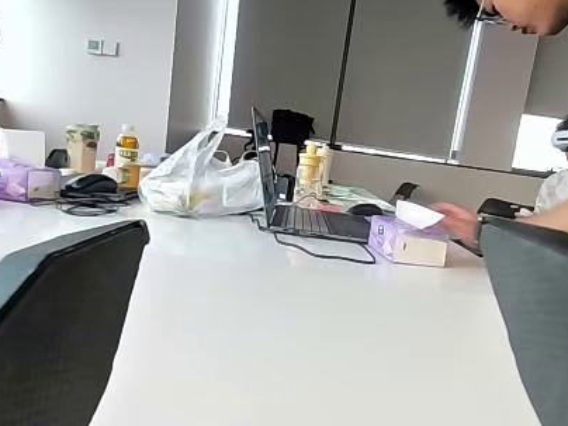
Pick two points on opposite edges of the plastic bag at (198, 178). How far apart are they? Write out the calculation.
Physical size ≈ 16.3 cm
Edges: (177, 152), (226, 213)
Apparent size = sqrt((226 - 177)^2 + (213 - 152)^2) = 78 px
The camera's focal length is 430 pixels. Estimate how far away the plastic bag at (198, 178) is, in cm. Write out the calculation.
Depth = focal length * physical size / apparent size = 430 * 16.3 / 78 = 89.9 cm
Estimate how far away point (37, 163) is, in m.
0.841
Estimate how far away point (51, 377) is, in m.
0.067
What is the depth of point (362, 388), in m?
0.326
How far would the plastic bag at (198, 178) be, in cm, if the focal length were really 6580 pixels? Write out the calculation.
Depth = focal length * physical size / apparent size = 6580 * 16.3 / 78 = 1375.1 cm
